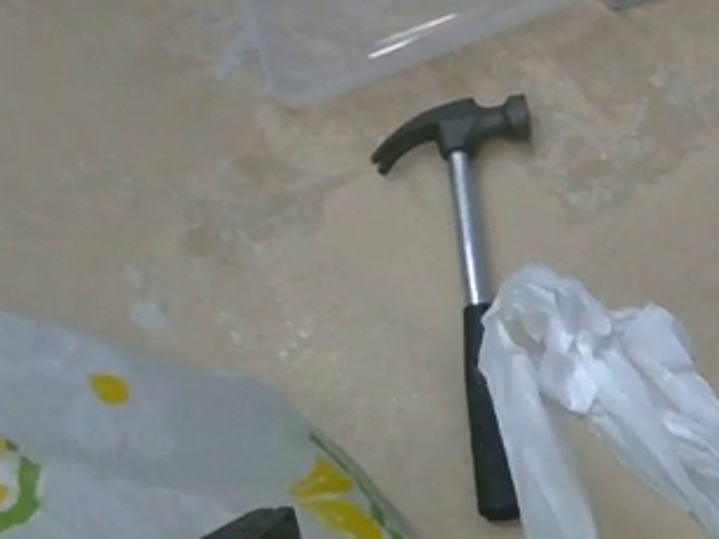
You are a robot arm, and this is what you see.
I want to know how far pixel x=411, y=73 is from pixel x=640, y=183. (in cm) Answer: 10.8
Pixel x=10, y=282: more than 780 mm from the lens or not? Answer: No.
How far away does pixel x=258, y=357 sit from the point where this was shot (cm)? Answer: 41.4
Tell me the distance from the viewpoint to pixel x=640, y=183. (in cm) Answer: 40.0
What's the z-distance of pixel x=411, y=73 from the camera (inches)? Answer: 17.3
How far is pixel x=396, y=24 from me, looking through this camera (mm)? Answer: 448
